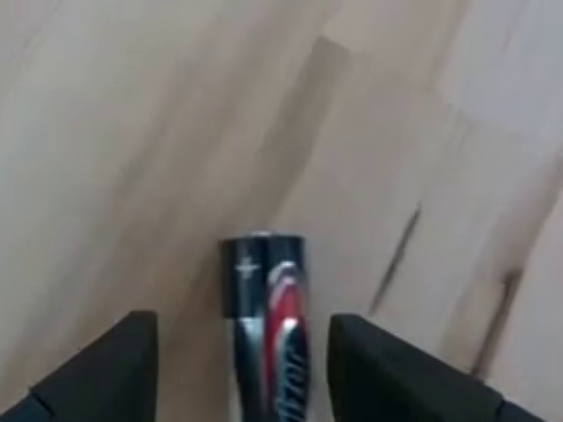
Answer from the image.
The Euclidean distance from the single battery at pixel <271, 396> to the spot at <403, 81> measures 0.062 m.
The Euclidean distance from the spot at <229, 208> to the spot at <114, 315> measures 0.027 m.
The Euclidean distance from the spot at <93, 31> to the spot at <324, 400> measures 0.076 m.
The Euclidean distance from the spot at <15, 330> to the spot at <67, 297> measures 0.010 m.
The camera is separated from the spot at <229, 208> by 0.117 m.
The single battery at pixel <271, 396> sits 0.102 m from the camera.
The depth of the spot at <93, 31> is 0.117 m.
